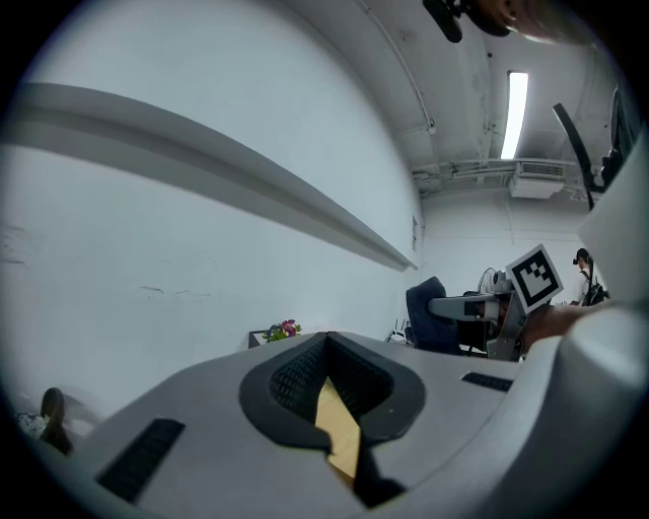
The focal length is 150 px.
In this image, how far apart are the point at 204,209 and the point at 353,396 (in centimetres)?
63.0

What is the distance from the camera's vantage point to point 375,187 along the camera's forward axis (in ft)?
3.515

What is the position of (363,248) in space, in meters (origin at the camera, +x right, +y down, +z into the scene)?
(0.324, -0.091, 1.260)

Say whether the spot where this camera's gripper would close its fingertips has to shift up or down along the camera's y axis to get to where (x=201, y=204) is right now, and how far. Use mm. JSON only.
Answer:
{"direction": "up", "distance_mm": 248}

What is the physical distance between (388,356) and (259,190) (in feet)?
2.291

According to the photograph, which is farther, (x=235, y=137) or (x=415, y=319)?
(x=235, y=137)

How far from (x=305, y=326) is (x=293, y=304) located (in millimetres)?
170

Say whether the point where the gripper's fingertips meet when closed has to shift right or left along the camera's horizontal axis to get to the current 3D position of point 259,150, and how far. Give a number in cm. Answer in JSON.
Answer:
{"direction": "left", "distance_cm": 22.3}

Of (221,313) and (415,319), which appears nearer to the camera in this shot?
(415,319)

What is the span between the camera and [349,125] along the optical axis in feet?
2.652

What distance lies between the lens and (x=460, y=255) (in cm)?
225.8

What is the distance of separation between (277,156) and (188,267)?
49.0 centimetres

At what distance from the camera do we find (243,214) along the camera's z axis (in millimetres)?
552

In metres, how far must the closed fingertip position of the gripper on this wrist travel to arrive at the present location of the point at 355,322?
1.241

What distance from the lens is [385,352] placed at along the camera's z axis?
7.6cm

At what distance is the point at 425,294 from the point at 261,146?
60.9 centimetres

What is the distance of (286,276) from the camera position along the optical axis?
0.716 m

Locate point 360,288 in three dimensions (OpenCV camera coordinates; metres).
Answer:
(0.297, 0.241, 1.249)

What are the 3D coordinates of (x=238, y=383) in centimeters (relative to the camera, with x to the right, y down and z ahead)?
(-3.6, 5.3, 4.9)

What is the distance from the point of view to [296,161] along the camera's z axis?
0.531m

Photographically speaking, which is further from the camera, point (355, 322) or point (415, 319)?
point (355, 322)

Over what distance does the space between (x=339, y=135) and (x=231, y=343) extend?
1166 mm

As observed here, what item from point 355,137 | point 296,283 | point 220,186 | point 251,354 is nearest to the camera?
point 251,354

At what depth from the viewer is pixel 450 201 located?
2461 millimetres

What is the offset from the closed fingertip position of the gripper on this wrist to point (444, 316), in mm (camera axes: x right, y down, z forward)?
(171, 32, 77)

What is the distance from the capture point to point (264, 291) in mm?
632

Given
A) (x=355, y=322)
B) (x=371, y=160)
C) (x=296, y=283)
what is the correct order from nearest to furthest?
(x=296, y=283), (x=371, y=160), (x=355, y=322)
